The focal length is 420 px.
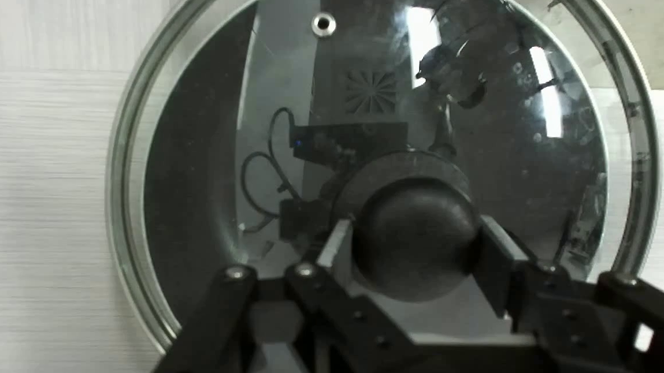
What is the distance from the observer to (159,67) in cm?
20.6

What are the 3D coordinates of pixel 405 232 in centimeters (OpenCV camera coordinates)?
(2.8, 1.8, 16.2)

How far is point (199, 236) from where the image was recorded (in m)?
0.220

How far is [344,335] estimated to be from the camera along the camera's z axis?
9.1cm

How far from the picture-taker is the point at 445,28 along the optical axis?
0.209 m

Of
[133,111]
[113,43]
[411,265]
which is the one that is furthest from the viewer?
[113,43]

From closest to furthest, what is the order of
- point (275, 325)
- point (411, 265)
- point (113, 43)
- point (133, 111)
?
point (275, 325) → point (411, 265) → point (133, 111) → point (113, 43)

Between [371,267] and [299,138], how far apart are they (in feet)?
0.264

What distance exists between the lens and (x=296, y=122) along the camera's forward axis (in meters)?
0.212

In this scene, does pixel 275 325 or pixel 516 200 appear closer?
pixel 275 325

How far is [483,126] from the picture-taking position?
0.706 ft

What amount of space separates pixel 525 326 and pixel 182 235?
168 millimetres

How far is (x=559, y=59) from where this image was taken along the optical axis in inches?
8.36

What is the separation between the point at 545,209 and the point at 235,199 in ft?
0.527

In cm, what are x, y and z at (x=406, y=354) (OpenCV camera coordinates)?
(1.5, 3.4, 8.4)

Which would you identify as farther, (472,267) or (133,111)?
(133,111)

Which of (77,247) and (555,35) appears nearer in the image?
(555,35)

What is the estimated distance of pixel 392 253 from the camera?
16.2cm

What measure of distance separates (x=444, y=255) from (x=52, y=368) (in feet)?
1.164

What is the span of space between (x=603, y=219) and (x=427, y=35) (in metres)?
0.133

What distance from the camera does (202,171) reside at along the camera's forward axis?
0.215m

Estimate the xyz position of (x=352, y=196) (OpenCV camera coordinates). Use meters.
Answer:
(0.009, 0.004, 0.179)

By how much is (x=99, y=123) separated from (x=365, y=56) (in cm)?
22.6
